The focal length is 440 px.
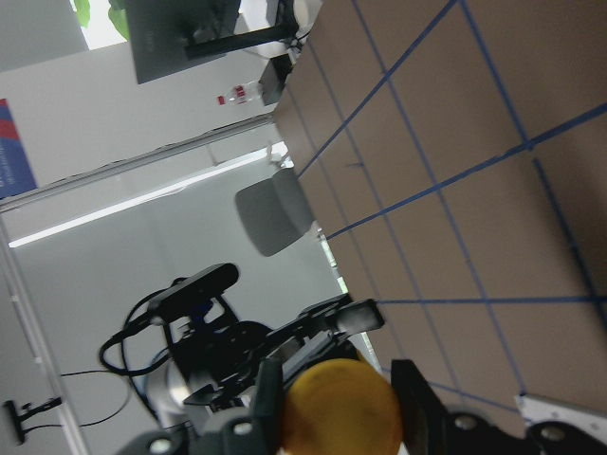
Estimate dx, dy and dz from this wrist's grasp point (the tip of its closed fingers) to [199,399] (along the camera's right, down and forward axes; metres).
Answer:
(-0.084, 0.060, 0.142)

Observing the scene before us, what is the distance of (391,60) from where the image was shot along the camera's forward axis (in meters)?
0.817

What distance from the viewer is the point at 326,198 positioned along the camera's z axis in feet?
4.487

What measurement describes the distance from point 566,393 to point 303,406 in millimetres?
830

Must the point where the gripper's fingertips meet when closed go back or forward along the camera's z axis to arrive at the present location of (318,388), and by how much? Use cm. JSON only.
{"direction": "back", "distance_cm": 1.9}

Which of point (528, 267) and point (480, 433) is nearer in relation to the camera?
point (480, 433)

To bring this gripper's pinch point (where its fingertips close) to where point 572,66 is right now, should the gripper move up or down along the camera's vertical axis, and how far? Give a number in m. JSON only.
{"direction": "up", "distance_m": 0.253}

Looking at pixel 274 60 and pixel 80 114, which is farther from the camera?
pixel 80 114

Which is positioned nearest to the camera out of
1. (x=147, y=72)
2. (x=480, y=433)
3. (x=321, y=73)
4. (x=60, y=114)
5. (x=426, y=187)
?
(x=480, y=433)

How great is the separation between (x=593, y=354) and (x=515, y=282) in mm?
158

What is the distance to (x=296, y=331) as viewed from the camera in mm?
348

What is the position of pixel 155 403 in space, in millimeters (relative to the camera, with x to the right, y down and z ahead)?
(-132, 154, 387)

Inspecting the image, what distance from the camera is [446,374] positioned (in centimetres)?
114.9

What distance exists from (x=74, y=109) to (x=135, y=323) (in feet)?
9.268

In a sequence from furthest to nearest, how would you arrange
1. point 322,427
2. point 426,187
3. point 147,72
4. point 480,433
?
point 147,72
point 426,187
point 322,427
point 480,433

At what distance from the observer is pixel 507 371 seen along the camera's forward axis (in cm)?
89.9

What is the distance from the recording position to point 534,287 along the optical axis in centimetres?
73.5

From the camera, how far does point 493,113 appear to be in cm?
66.2

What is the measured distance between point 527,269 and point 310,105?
71.0 centimetres

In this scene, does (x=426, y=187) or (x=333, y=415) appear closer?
(x=333, y=415)

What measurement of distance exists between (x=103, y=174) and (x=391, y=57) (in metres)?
1.086

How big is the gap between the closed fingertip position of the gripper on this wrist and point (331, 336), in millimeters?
54

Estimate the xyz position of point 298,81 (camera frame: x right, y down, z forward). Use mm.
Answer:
(-18, -400, 1199)

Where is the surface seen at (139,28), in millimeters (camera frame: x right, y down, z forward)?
(-437, -531, 1165)

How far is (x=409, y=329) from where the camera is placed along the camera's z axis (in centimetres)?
123.7

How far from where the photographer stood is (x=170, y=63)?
1373 mm

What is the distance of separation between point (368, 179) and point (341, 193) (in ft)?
0.613
